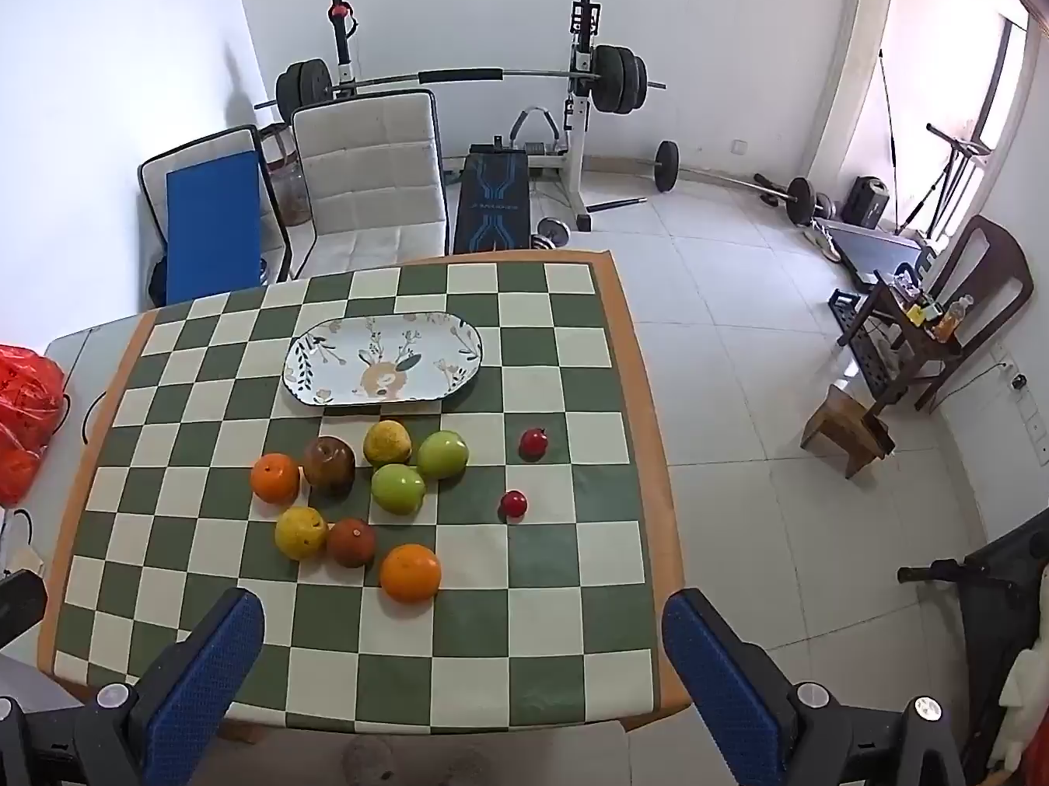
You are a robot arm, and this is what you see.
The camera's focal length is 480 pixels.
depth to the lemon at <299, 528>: 0.490 m.
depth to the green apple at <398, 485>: 0.518 m.
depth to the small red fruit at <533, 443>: 0.564 m.
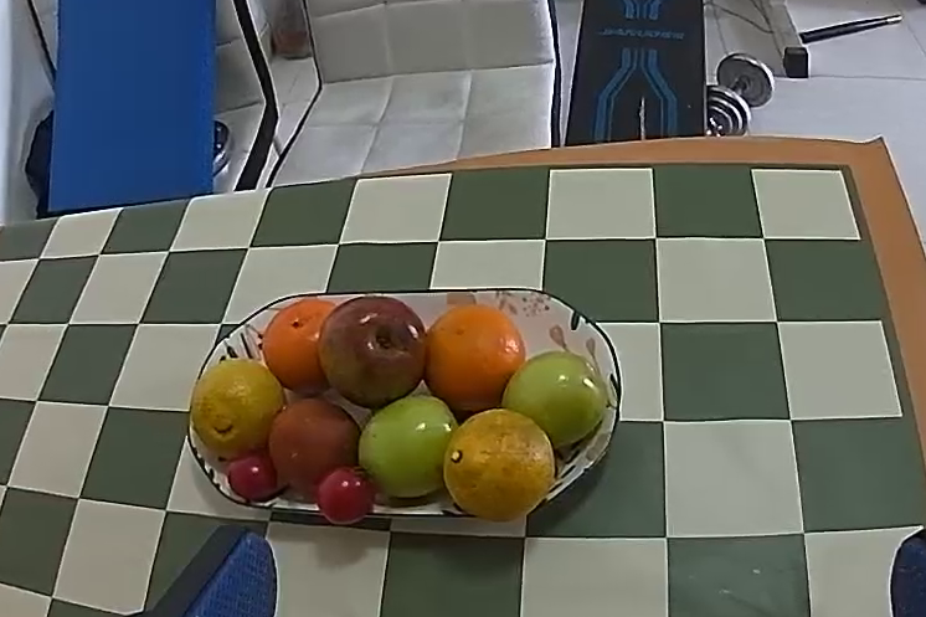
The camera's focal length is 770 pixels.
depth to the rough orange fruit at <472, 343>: 0.435 m.
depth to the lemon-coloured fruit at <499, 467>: 0.366 m.
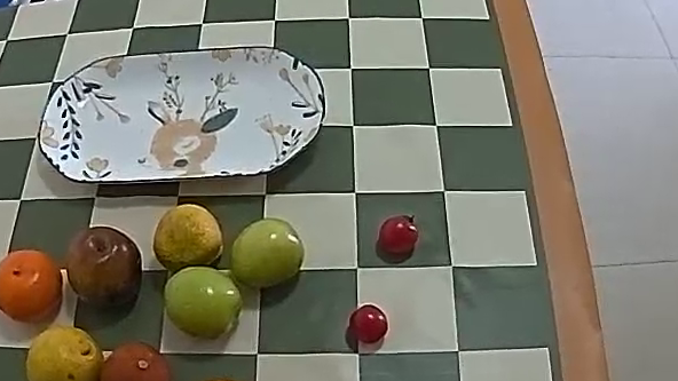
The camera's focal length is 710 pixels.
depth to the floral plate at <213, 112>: 0.673 m.
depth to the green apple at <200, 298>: 0.532 m.
